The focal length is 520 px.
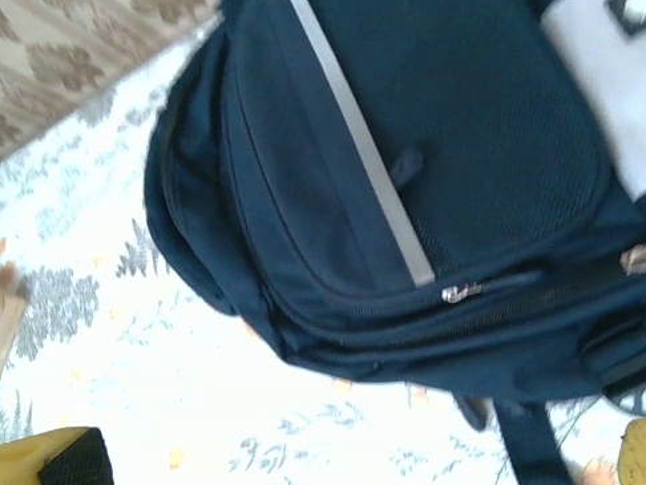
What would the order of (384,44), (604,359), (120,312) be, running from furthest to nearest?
(120,312), (384,44), (604,359)

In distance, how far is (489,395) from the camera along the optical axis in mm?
230

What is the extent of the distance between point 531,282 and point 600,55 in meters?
0.110

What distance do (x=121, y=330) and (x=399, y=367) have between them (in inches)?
10.30

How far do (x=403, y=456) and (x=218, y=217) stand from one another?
0.171 m

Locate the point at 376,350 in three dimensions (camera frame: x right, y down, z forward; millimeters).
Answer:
(26, 52, 249)

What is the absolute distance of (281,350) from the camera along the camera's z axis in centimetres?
27.6

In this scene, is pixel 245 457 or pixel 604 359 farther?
pixel 245 457

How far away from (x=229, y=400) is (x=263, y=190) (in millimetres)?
142

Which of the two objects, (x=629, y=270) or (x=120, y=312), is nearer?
(x=629, y=270)

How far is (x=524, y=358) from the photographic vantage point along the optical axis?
22.1cm

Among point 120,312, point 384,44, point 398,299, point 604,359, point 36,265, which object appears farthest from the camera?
point 36,265

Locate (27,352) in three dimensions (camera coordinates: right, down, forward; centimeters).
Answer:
(-26.5, 9.9, 47.8)

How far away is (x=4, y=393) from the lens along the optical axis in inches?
18.90

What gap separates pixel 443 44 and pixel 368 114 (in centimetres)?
5.3

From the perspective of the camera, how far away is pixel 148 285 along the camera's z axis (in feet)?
1.360

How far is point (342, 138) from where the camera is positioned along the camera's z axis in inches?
10.97

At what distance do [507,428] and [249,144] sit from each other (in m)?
0.209

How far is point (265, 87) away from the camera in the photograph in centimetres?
31.2

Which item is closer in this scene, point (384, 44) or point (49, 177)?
point (384, 44)

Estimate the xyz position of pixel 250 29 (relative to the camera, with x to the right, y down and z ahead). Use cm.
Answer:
(-4.5, -13.4, 33.1)

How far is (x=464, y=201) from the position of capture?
0.240 m

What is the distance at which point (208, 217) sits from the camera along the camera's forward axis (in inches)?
12.32
